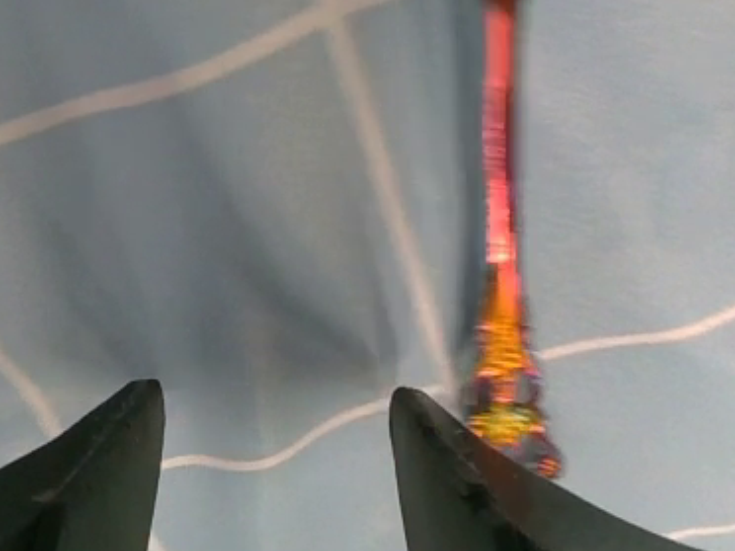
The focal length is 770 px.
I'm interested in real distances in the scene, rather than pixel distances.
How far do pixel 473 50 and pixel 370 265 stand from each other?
42 mm

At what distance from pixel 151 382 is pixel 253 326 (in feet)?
0.072

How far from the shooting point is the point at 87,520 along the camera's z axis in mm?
89

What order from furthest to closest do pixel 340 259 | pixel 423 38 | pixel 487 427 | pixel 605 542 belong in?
pixel 487 427, pixel 340 259, pixel 423 38, pixel 605 542

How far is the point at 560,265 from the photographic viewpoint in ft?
0.483

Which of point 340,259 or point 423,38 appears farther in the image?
point 340,259

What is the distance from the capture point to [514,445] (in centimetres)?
17.0

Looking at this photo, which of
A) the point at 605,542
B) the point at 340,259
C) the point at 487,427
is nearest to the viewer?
the point at 605,542

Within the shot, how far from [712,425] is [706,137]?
0.254 feet

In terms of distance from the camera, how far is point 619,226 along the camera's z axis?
144 mm

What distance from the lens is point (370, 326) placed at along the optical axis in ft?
0.491

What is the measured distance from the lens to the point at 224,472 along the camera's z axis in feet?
0.555

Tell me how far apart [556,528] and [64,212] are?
9.0 cm

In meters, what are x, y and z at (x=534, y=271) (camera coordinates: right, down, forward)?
(0.031, -0.001, 0.147)

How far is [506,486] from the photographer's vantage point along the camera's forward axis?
0.095 m

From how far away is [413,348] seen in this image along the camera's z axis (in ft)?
0.507

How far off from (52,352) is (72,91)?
54 millimetres

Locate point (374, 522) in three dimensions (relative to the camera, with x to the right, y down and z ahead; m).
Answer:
(0.002, 0.061, 0.188)

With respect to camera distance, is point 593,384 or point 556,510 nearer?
point 556,510

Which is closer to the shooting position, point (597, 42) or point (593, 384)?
point (597, 42)

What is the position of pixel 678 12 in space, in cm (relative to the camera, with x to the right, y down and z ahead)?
(4.6, -3.9, 12.1)

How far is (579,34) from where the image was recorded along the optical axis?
0.394 feet

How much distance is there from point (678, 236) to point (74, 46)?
0.109 m
